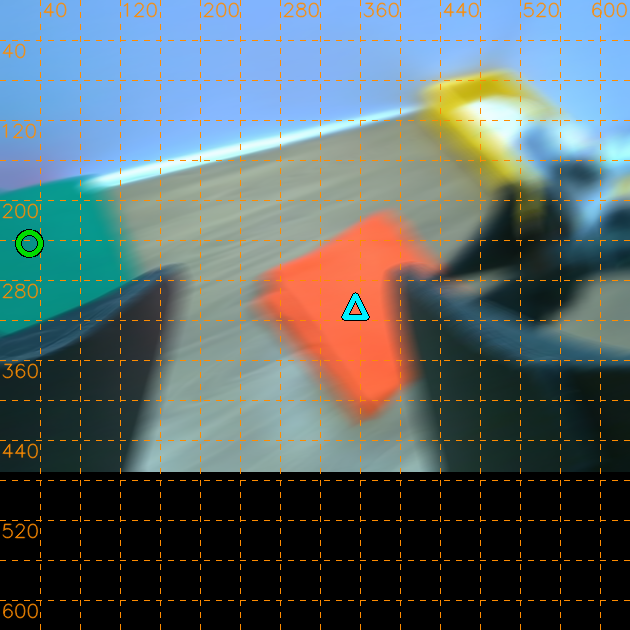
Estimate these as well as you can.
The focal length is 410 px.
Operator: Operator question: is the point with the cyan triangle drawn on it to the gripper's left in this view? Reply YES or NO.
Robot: NO.
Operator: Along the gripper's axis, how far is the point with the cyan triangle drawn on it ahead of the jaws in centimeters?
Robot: 17.2 cm.
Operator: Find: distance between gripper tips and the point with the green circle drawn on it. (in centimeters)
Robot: 37.6 cm.
